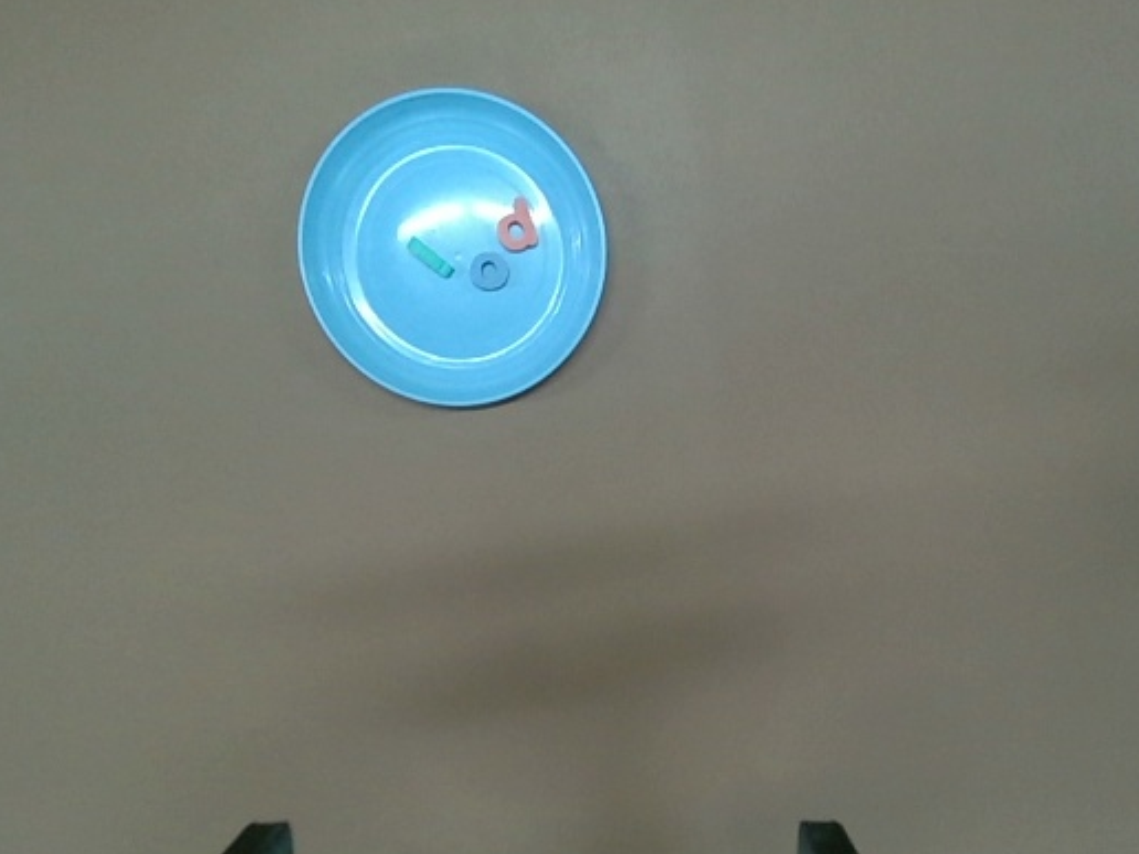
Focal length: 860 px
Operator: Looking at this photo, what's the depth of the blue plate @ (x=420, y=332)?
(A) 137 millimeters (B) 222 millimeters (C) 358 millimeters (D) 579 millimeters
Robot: (D) 579 millimeters
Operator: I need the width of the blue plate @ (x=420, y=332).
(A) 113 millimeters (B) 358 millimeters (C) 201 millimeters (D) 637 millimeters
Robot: (C) 201 millimeters
